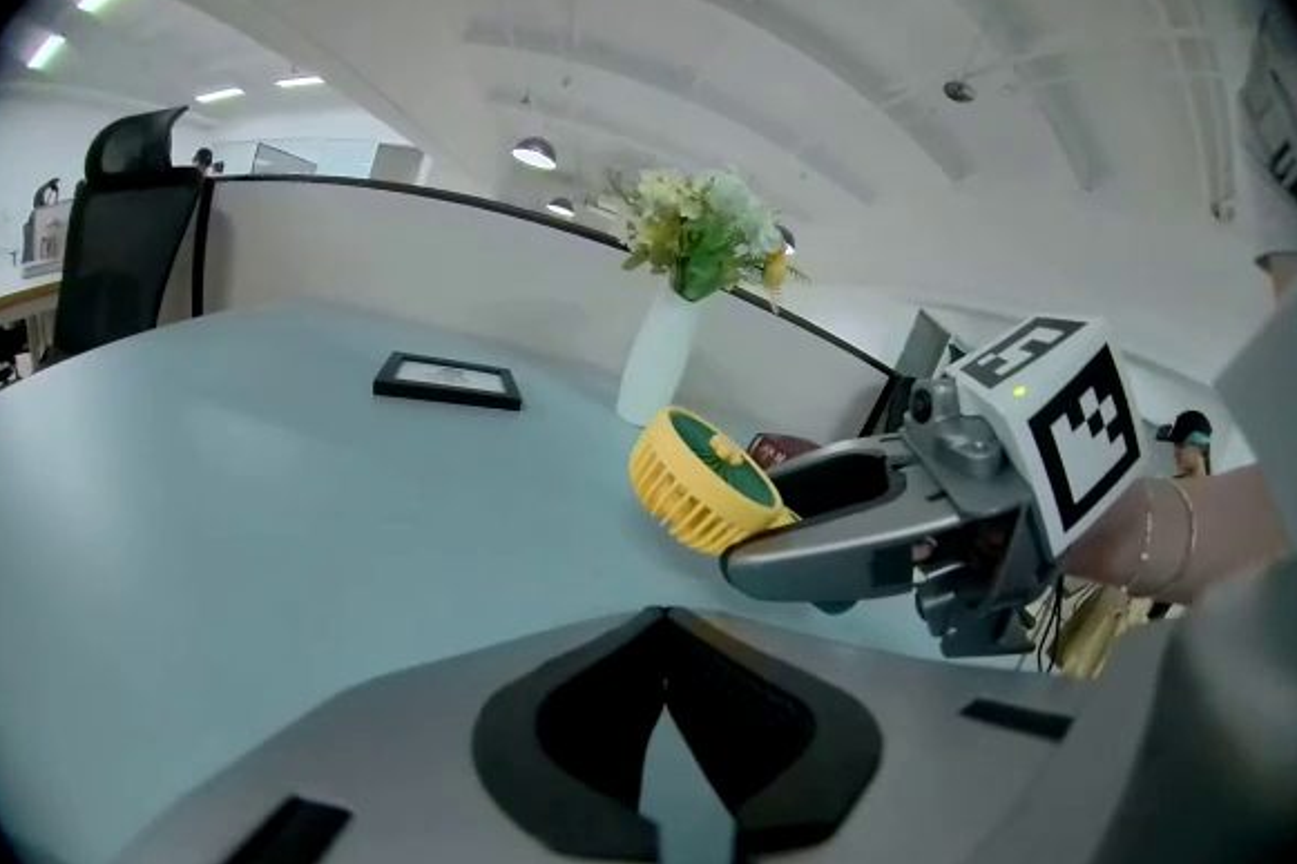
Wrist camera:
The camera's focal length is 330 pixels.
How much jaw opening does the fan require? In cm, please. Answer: I'd say 6.7 cm.
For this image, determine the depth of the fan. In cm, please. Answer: 13.2 cm or so.
